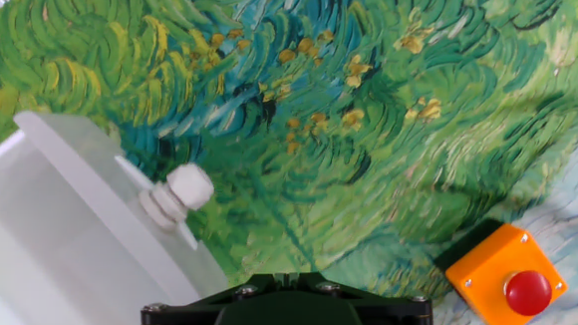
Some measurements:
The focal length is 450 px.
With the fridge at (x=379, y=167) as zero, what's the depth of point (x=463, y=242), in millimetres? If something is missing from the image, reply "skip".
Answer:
skip
